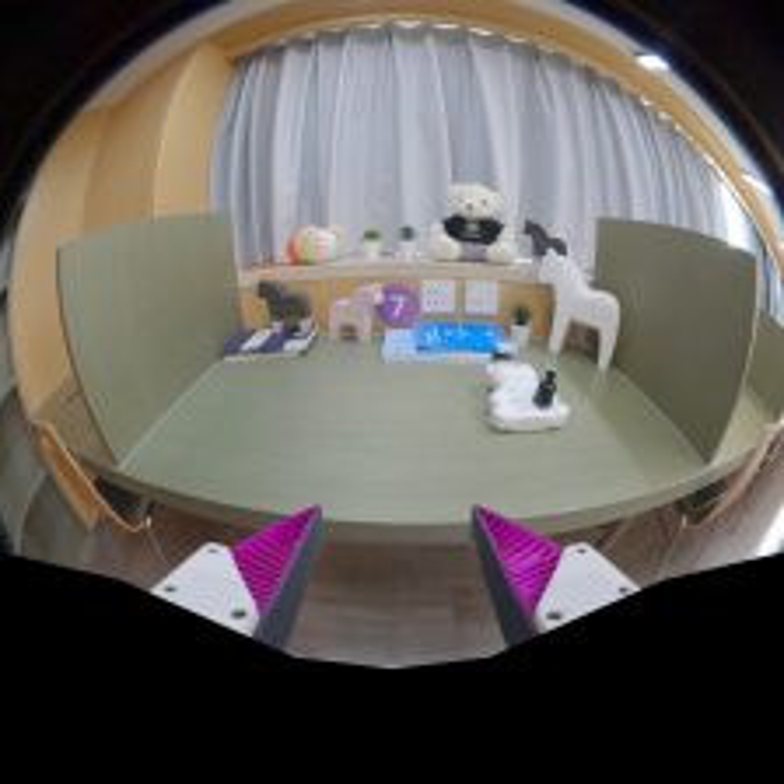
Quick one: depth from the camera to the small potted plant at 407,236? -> 782 mm
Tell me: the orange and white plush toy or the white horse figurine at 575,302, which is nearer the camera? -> the white horse figurine
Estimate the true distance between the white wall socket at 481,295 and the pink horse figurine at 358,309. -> 321 mm
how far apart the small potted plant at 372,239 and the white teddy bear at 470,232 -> 287 mm
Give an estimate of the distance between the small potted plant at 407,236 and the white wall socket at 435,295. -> 200 mm
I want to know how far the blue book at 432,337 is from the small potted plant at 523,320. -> 249 mm
